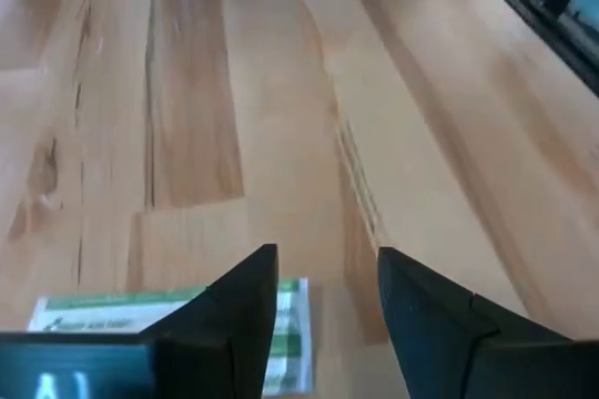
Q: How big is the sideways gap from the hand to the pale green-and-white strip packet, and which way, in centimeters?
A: left by 6.9 cm
